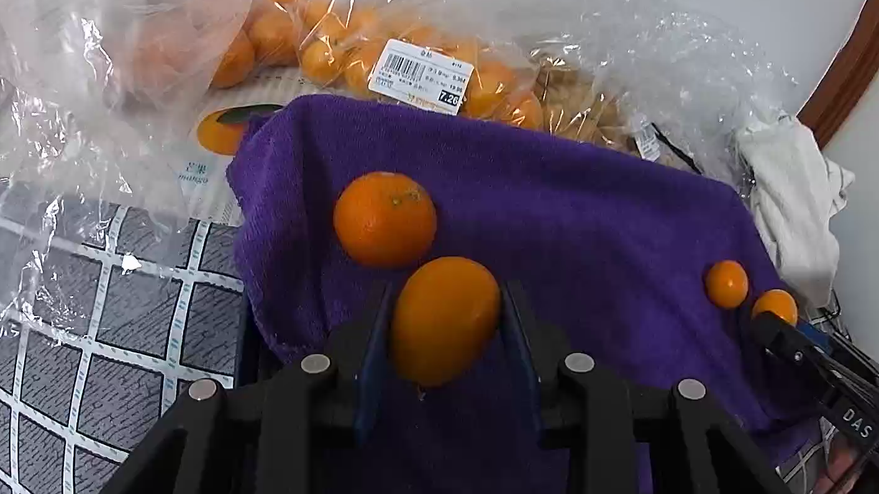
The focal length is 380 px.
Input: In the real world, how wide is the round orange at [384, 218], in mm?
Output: ~42 mm.
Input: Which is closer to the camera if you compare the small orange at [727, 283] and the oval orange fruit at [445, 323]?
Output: The oval orange fruit.
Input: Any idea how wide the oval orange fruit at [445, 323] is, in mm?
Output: ~30 mm.
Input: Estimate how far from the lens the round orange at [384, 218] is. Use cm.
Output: ~13.9 cm.
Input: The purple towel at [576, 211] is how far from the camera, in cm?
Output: ~21.5 cm.
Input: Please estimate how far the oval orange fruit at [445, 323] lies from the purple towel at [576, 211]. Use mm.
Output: ~140 mm.
